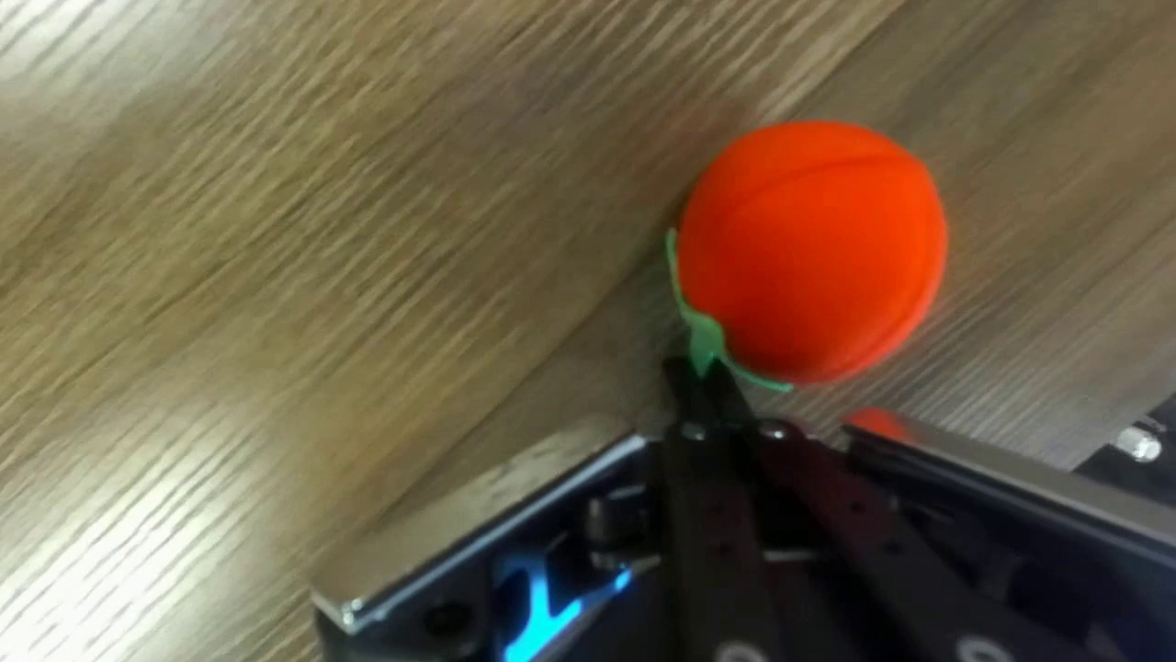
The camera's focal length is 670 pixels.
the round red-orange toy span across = 5.6 centimeters
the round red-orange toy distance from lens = 14.0 centimeters
